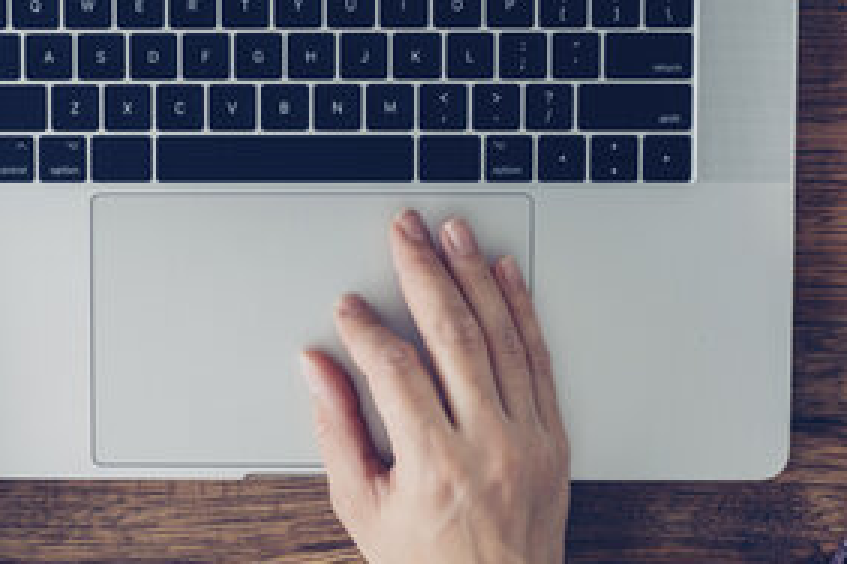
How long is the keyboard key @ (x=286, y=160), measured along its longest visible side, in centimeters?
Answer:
9.1 centimeters
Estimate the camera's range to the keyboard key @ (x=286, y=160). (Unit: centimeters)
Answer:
63.0 centimeters
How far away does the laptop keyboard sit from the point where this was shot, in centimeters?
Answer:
62.9 centimeters
